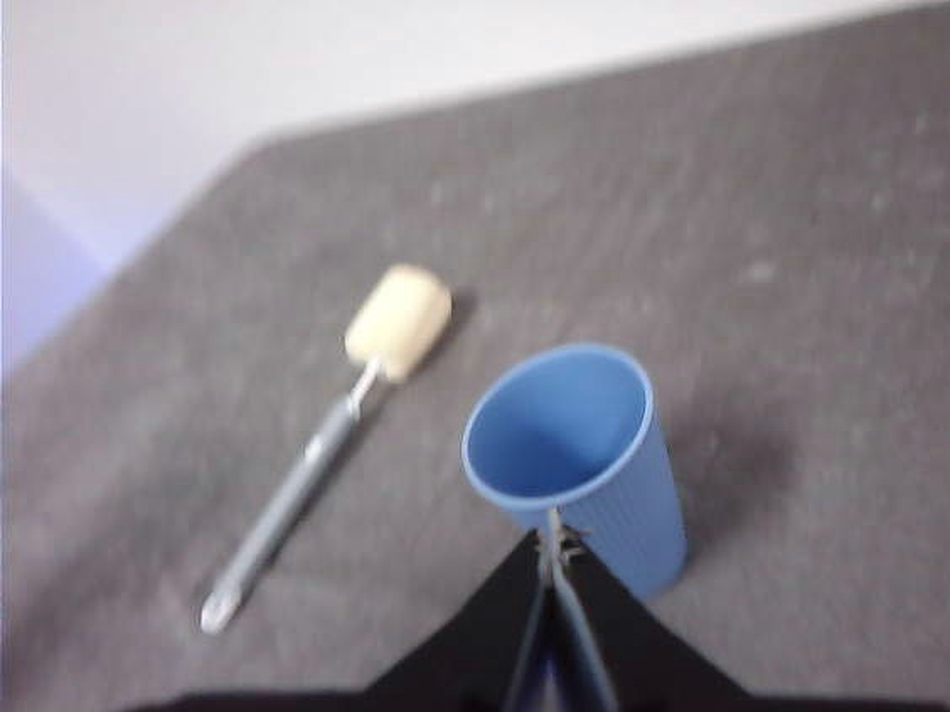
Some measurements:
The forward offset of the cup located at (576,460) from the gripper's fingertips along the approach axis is 22.4 cm.
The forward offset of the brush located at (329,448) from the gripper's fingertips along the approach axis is 34.9 cm.
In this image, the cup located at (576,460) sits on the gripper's right.
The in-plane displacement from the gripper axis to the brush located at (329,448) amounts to 14.9 cm left and 14.2 cm down.
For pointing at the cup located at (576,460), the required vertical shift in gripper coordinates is down.
